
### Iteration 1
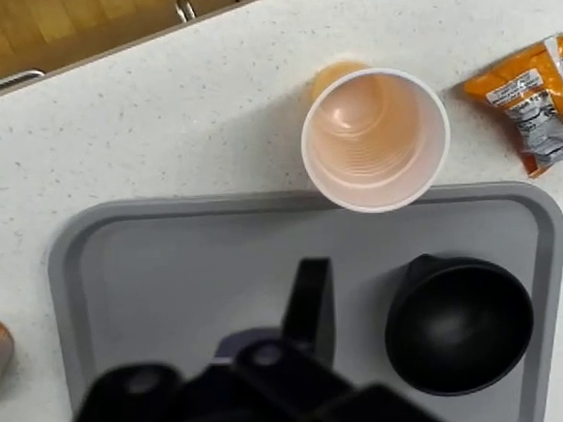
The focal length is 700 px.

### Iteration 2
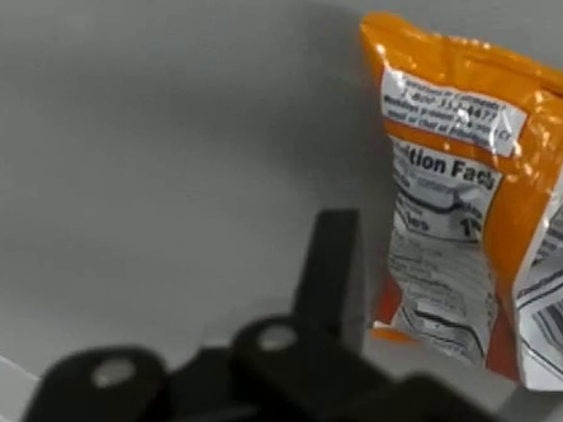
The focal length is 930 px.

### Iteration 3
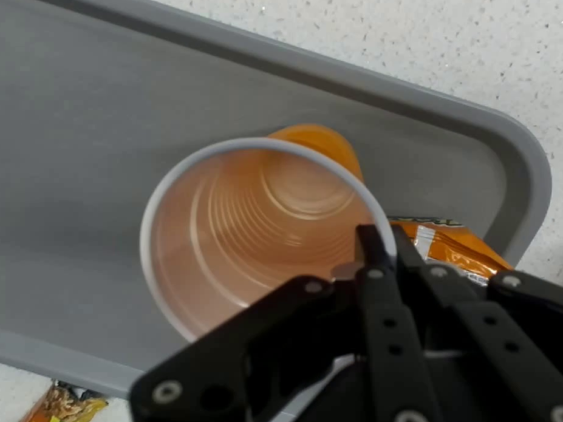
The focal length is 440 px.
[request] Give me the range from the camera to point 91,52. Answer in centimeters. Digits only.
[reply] 26.7
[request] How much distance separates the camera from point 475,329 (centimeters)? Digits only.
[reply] 9.1
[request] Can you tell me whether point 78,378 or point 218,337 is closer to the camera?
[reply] point 218,337
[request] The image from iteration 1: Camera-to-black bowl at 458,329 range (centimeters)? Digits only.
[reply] 59.2
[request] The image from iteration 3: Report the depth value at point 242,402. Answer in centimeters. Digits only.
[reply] 8.2
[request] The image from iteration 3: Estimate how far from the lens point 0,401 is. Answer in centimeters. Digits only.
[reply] 42.2
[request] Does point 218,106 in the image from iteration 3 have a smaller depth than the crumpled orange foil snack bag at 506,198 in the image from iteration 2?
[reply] no
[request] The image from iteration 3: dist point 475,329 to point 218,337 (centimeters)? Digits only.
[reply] 5.5
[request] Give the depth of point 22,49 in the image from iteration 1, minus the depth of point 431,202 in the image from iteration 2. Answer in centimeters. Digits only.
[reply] 111.3
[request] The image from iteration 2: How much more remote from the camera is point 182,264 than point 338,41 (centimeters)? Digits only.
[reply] 4.8
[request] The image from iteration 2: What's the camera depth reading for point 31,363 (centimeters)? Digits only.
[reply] 36.4
